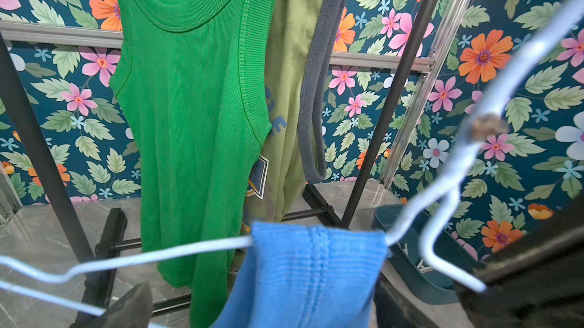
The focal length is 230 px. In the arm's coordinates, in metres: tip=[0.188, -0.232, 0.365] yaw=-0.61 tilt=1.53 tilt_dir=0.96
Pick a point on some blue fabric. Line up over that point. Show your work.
Blue fabric: pixel (309, 296)
Going straight down, the gripper lands at: (267, 295)
Offset right in the picture ~ 0.012 m
Offset up in the picture ~ -0.009 m
Picture right, in the arm's axes = (cos(yaw), sin(yaw)) = (cos(-0.61), sin(-0.61)) = (0.820, -0.573)
Picture up, in the arm's axes = (-sin(yaw), cos(yaw)) = (0.573, 0.820)
Move = offset right * picture right + offset up * picture up = 0.012 * (0.820, -0.573) + (-0.009) * (0.573, 0.820) = (0.005, -0.014) m
Target = tip + move = (0.188, -0.232) + (0.005, -0.014) = (0.193, -0.246) m
Length of the move = sqrt(0.005**2 + (-0.014)**2) = 0.015 m
Lined up to begin with (within 0.02 m)? 0.015 < 0.02, so yes
